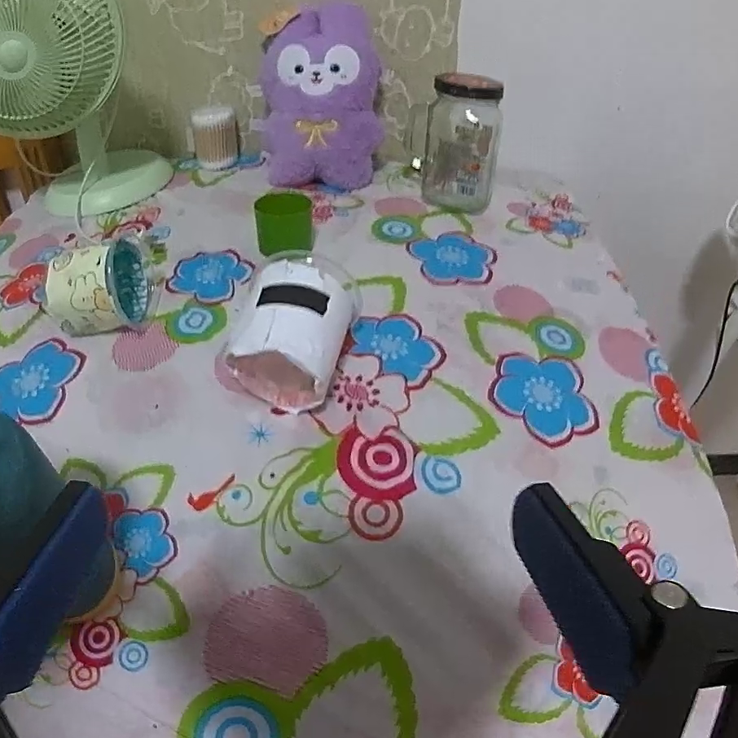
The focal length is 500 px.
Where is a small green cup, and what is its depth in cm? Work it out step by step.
Pixel: (283, 216)
Opposite edges: (256, 225), (312, 219)
Apparent span = √((312 − 256)² + (225 − 219)²) = 56 px
Real span ≈ 4.9 cm
Depth = focal length × real span / apparent span = 500 × 4.9 / 56 = 43.8 cm
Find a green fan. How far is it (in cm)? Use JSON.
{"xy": [34, 25], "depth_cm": 35.2}
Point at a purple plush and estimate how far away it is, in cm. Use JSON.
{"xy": [319, 72], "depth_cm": 49.0}
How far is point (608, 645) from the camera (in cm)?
6.2
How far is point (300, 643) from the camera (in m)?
0.206
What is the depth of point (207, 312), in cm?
39.0
